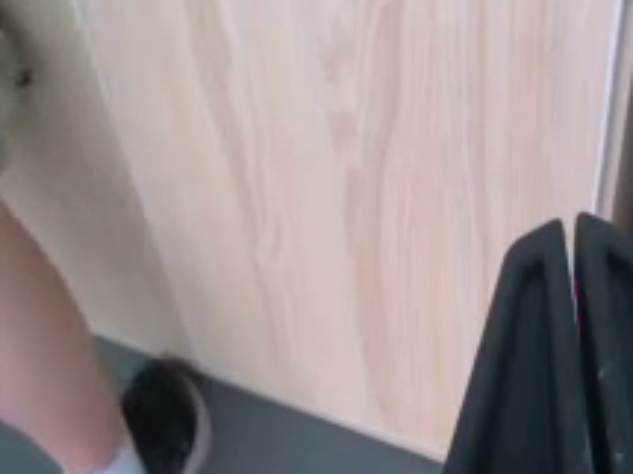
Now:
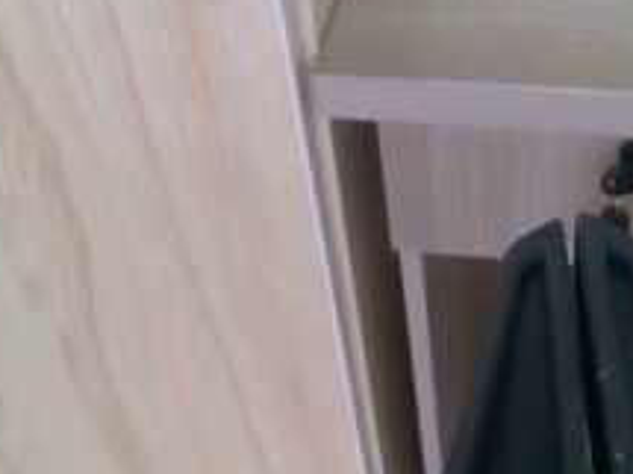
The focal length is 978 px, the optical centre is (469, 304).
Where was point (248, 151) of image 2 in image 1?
[564, 27]
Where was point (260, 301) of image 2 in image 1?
[531, 174]
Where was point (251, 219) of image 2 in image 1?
[547, 93]
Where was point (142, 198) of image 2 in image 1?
[459, 57]
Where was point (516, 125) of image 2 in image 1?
out of view
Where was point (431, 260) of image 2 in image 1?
out of view
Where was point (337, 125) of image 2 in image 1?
out of view
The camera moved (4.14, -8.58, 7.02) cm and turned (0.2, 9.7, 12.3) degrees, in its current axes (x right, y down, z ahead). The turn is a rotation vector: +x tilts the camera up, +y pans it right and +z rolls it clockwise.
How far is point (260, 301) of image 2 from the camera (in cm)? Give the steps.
Match in image 1: (531, 174)
Lens distortion: small
Without the rotation = (531, 174) rotated by (-0.2, -9.7, -12.3) degrees = (337, 184)
Disparity in y = 184 − 301 = -117 px
Pixels from centre = 184 − 304 = -120 px
Depth = (focal length × move down − pixels from centre × move ahead) ÷ disparity = (978 × (-8.58) − (-120) × 7.02) ÷ (-117) = (-8391.24 − (-842.4)) ÷ (-117) = -7548.84 ÷ (-117) = 64.5 cm
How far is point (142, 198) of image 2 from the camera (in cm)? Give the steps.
Match in image 1: (459, 57)
Lens distortion: small
Without the rotation = (459, 57) rotated by (-0.2, -9.7, -12.3) degrees = (239, 81)
Disparity in y = 81 − 198 = -117 px
Pixels from centre = 81 − 304 = -223 px
Depth = (focal length × move down − pixels from centre × move ahead) ÷ disparity = (978 × (-8.58) − (-223) × 7.02) ÷ (-117) = (-8391.24 − (-1565.46)) ÷ (-117) = -6825.78 ÷ (-117) = 58.3 cm
